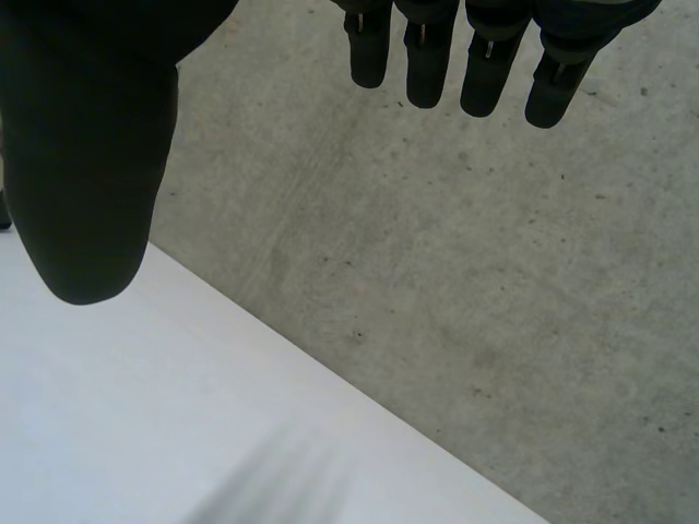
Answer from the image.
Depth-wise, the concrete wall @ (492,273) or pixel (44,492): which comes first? Pixel (44,492), I think.
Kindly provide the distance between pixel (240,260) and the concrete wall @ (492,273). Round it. It's about 42 cm.
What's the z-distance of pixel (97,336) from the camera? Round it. Its depth is about 46 cm.
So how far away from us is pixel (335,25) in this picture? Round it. 69 cm or so.
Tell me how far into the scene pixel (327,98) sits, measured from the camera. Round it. About 70 cm.
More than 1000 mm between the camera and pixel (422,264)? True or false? False.
